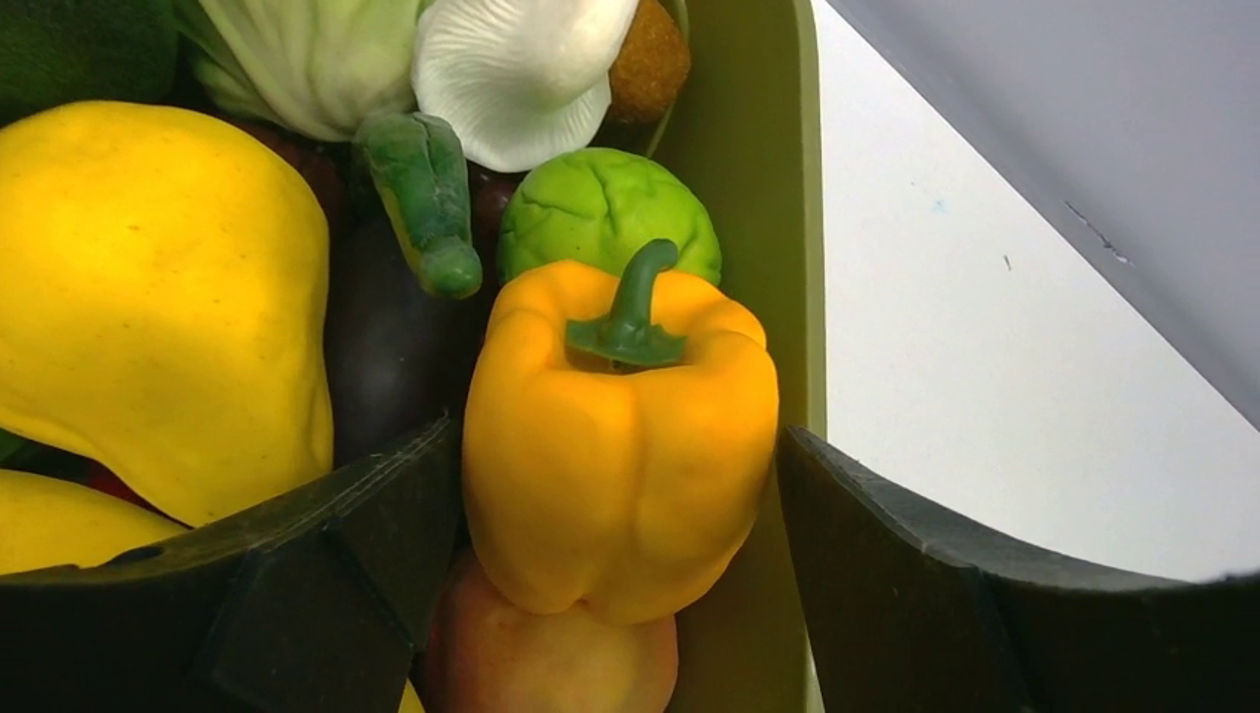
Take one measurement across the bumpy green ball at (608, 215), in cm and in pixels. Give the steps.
Actual size ~ 5.9 cm
Edges: (504, 215), (709, 216)
Apparent size = sqrt((709 - 504)**2 + (216 - 215)**2) = 205 px
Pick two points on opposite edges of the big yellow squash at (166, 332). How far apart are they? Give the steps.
Actual size ~ 7.7 cm
Edges: (166, 107), (166, 511)
Apparent size = 511 - 107 = 404 px
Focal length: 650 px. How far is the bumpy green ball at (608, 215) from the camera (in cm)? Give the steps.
Depth = focal length * actual size / apparent size = 650 * 5.9 / 205 = 18.7 cm
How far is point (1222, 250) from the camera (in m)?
0.56
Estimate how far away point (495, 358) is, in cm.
12.5
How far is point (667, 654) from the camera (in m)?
0.18
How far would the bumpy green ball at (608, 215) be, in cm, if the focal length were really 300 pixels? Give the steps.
Depth = focal length * actual size / apparent size = 300 * 5.9 / 205 = 8.6 cm
